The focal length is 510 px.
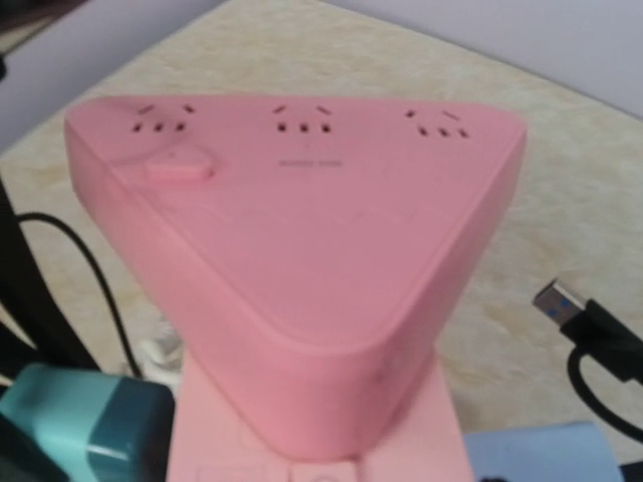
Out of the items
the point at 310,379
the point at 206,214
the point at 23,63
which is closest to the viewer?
the point at 310,379

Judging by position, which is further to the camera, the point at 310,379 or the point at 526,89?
the point at 526,89

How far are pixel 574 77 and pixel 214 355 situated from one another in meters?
0.51

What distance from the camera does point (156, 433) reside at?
0.11 meters

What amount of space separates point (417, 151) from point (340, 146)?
0.02 meters

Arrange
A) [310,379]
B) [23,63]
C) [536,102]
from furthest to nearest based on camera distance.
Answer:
[23,63] → [536,102] → [310,379]

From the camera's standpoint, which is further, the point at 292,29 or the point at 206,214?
the point at 292,29

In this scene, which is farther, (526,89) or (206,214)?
(526,89)

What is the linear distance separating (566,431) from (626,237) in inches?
12.78

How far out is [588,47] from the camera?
1.450 ft

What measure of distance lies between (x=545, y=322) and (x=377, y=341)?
0.30 m

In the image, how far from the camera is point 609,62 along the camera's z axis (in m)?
0.44

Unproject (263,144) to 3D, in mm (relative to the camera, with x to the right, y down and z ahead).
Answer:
(-14, -25, 130)

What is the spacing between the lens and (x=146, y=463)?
0.11 m

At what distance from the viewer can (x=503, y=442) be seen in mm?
101

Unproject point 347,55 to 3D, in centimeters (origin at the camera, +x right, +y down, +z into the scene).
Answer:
(3.4, -20.5, 54.7)

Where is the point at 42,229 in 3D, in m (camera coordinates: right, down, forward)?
(-0.254, -0.011, 0.441)

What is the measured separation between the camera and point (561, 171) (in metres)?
0.41

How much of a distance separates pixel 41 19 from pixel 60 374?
0.09 metres

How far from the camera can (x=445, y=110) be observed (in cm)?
15.8

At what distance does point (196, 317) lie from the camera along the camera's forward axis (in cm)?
9.9

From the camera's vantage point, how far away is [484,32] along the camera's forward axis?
515 mm

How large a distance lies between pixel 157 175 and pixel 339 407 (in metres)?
0.07
